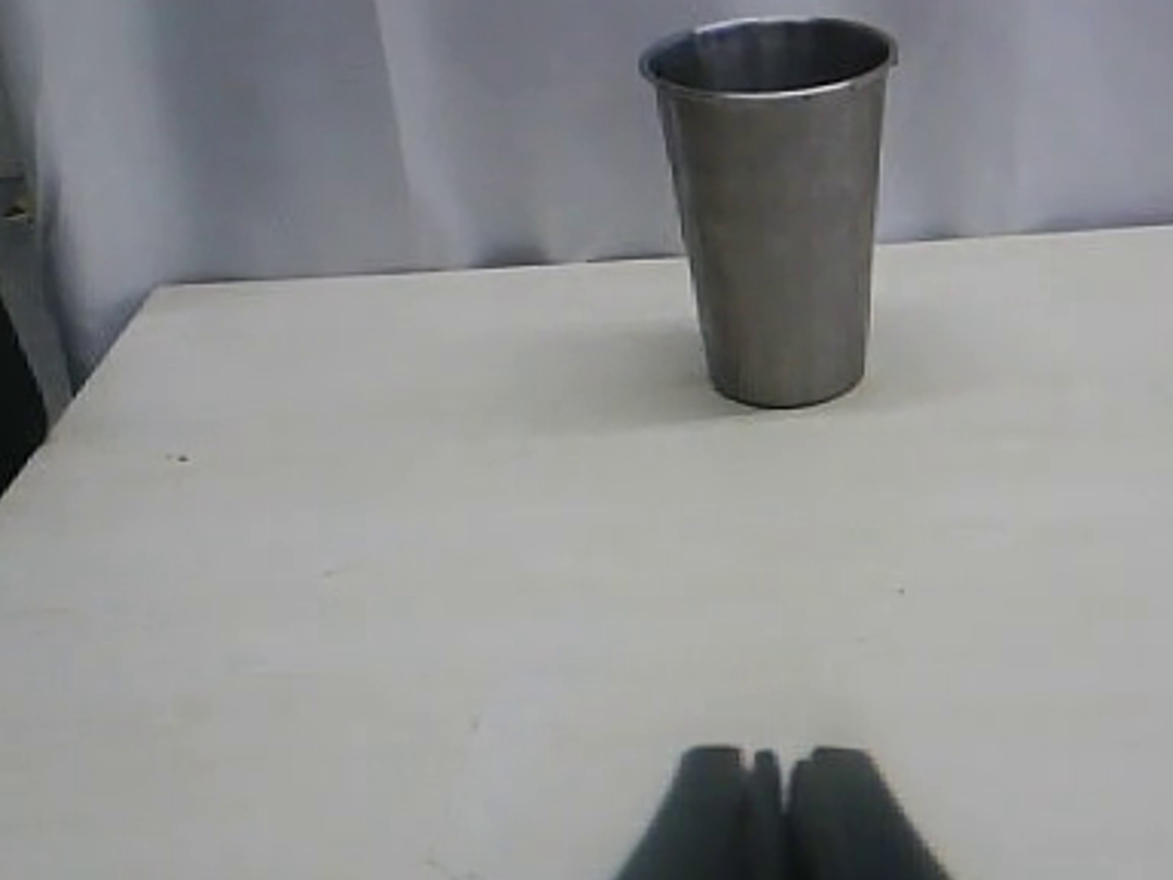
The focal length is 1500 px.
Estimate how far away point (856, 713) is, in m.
0.41
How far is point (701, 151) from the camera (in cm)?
50.7
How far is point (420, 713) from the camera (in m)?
0.42
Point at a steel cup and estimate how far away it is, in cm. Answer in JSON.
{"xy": [771, 206], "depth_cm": 51.3}
